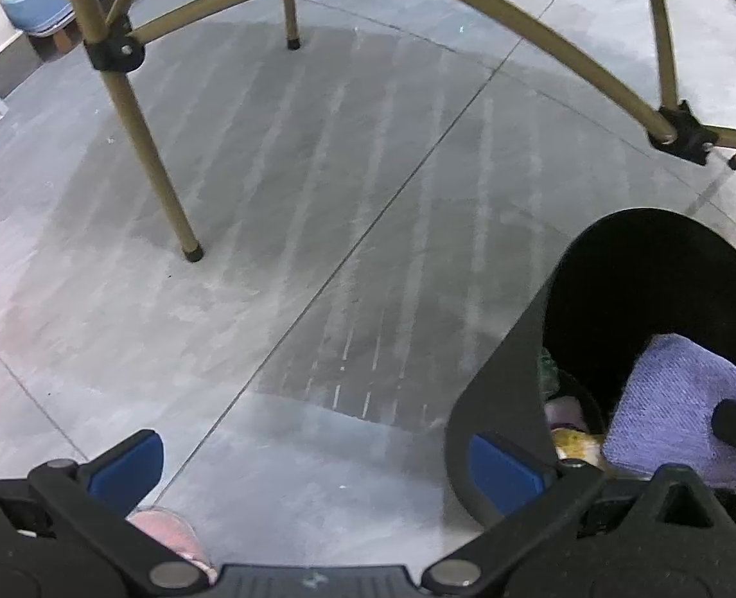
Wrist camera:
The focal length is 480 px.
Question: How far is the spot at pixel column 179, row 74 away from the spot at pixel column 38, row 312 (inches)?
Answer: roughly 17.9 in

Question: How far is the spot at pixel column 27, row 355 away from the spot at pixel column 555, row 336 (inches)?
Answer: roughly 24.4 in

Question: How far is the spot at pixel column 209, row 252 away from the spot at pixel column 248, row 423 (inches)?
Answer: roughly 8.5 in

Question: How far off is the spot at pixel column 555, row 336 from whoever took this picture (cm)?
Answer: 45.9 cm or so.

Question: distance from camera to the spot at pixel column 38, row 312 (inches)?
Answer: About 20.3 in from the camera.

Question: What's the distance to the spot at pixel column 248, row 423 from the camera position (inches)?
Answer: The spot at pixel column 248, row 423 sits about 18.8 in away.

